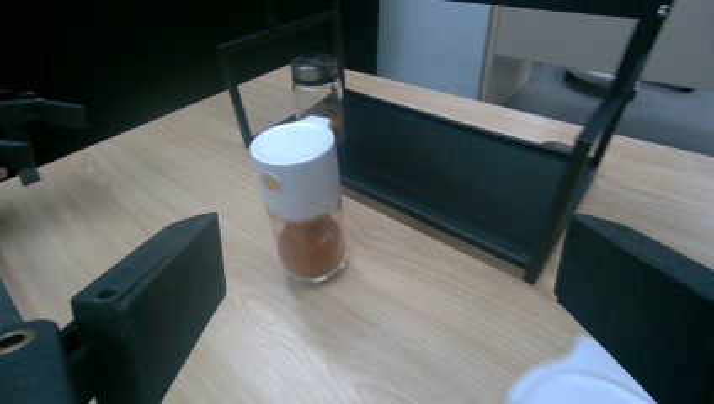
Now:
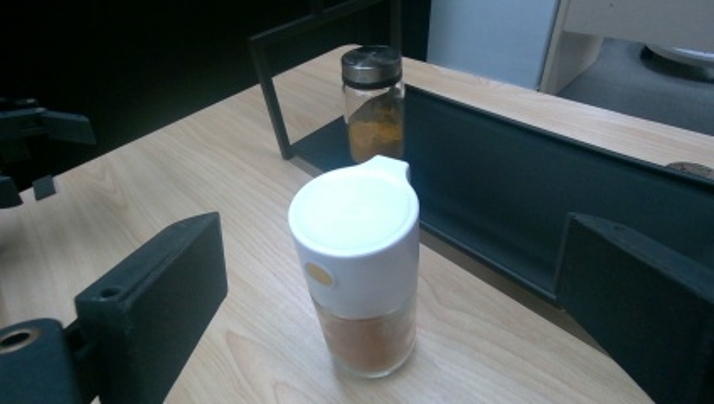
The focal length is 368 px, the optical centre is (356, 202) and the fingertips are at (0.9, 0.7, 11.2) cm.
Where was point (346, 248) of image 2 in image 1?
[288, 160]
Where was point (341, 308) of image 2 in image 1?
[286, 212]
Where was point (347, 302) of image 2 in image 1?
[291, 204]
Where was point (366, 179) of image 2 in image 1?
[301, 128]
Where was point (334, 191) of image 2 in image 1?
[280, 134]
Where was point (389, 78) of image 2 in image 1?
[328, 76]
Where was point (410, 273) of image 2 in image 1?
[336, 184]
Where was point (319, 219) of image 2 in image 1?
[270, 147]
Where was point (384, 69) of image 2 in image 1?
[324, 70]
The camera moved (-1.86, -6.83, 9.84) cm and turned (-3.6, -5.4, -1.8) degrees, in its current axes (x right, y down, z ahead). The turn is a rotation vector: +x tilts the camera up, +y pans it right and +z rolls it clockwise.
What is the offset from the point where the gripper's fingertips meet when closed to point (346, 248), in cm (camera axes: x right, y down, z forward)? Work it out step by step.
Same point in image 1: (288, 160)
Lens distortion: small
Without the rotation = (288, 160) rotated by (3.6, 5.4, 1.8) degrees = (325, 135)
Disparity in y = 135 - 248 = -113 px
Pixels from centre = 135 - 202 = -67 px
Depth = (focal length · move down - pixels from centre · move ahead) / disparity = (368 · (-6.83) - (-67) · 9.84) / (-113) = (-2513.44 - (-659.28)) / (-113) = -1854.16 / (-113) = 16.4 cm
Right of the camera = (x - centre x) · depth / focal length = (346 - 356) · 16.4 / 368 = -0.4 cm
Down from the camera = (y - centre y) · depth / focal length = (248 - 202) · 16.4 / 368 = 2.0 cm
Offset = (right, down, depth) - fingertips = (-0.4, 2.0, 16.4) - (0.9, 0.7, 11.2) = (-1.3, 1.3, 5.2) cm
Between the fingers? no
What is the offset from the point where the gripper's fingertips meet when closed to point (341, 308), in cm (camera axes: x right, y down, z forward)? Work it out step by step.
Same point in image 1: (286, 212)
Lens distortion: small
Without the rotation = (286, 212) rotated by (3.6, 5.4, 1.8) degrees = (321, 187)
Disparity in y = 187 - 308 = -121 px
Pixels from centre = 187 - 202 = -15 px
Depth = (focal length · move down - pixels from centre · move ahead) / disparity = (368 · (-6.83) - (-15) · 9.84) / (-121) = (-2513.44 - (-147.6)) / (-121) = -2365.84 / (-121) = 19.6 cm
Right of the camera = (x - centre x) · depth / focal length = (341 - 356) · 19.6 / 368 = -0.8 cm
Down from the camera = (y - centre y) · depth / focal length = (308 - 202) · 19.6 / 368 = 5.6 cm
Offset = (right, down, depth) - fingertips = (-0.8, 5.6, 19.6) - (0.9, 0.7, 11.2) = (-1.7, 4.9, 8.4) cm
Between the fingers? no
